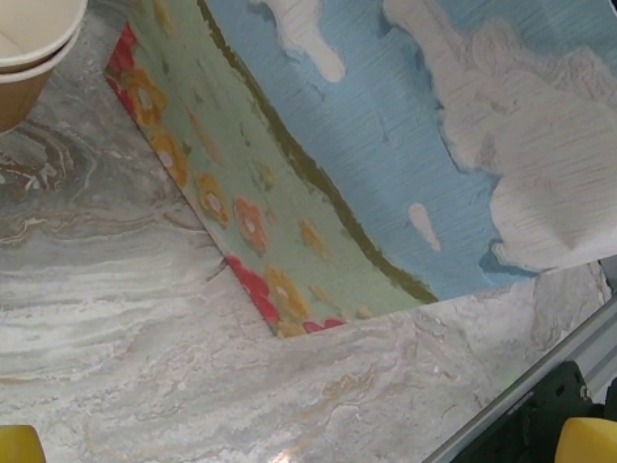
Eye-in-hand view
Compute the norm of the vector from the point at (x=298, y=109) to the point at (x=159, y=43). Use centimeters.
10
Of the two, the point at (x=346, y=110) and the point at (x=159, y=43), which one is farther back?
point at (x=159, y=43)
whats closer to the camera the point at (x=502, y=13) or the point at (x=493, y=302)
point at (x=502, y=13)
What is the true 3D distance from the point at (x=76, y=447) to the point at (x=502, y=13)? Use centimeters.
28
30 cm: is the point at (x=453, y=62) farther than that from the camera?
nope
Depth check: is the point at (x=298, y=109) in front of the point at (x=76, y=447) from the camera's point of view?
yep
